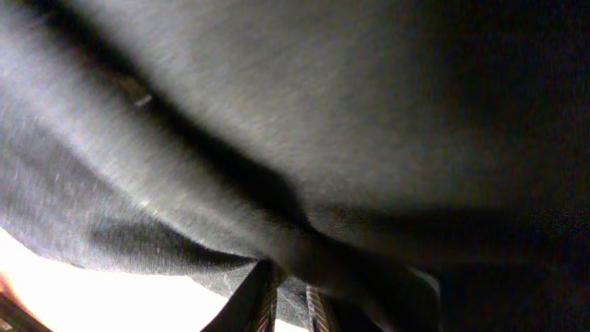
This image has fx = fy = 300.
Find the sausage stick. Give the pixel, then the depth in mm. I can't see the sausage stick here.
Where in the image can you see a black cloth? 304,138
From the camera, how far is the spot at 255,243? 83 mm
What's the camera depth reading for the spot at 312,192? 74 mm
